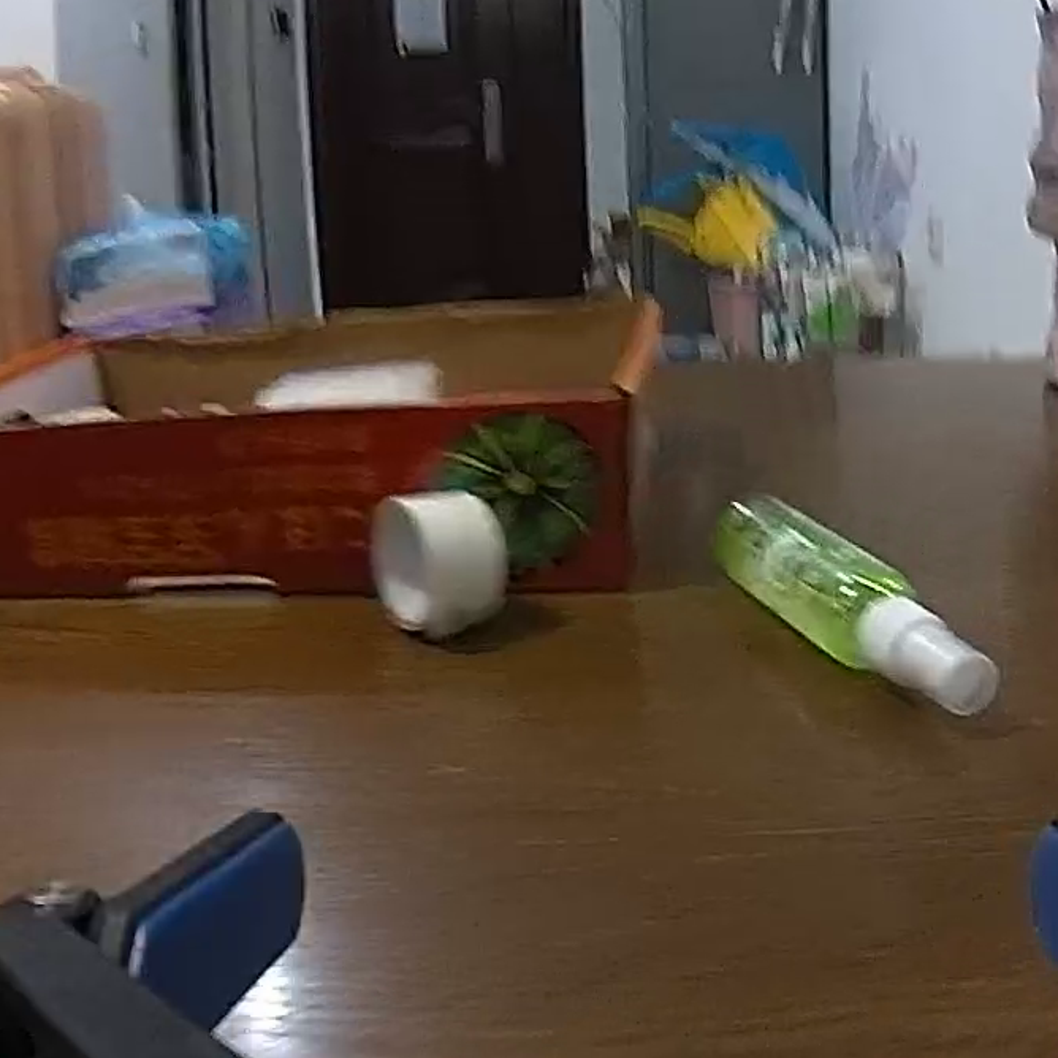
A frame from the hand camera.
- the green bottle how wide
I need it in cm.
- Something like 3.2 centimetres.
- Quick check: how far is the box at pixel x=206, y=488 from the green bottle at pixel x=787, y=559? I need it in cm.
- Around 20.7 centimetres, point to point.
